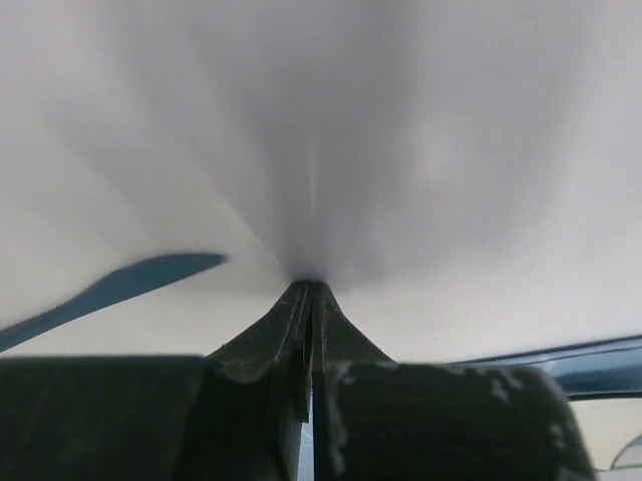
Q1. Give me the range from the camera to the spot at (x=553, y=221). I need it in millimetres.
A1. 129 mm

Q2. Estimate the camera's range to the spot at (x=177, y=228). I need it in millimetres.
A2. 119 mm

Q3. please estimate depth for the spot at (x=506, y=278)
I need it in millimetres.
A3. 153 mm

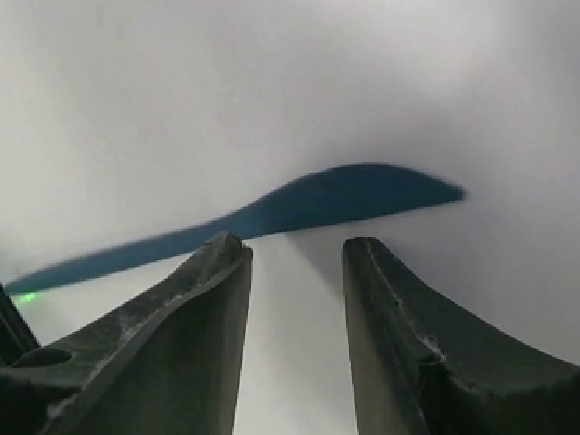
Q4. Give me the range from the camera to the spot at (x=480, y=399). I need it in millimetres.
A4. 48 mm

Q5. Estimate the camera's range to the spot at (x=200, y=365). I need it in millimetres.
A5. 91 mm

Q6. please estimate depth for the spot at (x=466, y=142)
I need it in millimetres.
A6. 124 mm

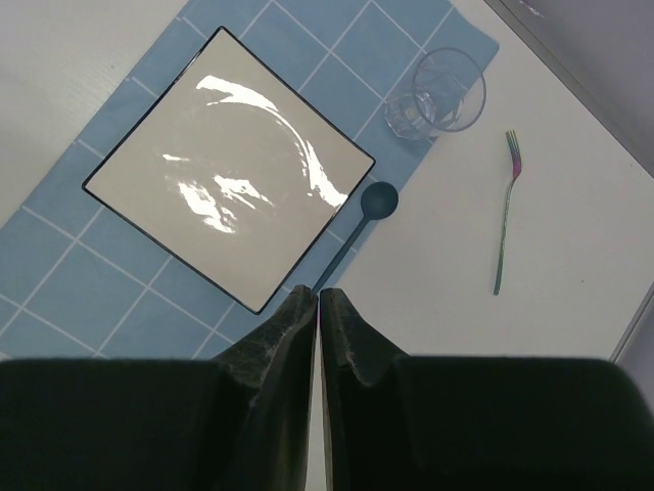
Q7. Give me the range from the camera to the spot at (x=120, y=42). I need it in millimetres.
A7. 399 mm

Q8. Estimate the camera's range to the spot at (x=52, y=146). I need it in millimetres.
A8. 388 mm

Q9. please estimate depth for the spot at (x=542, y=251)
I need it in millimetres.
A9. 542 mm

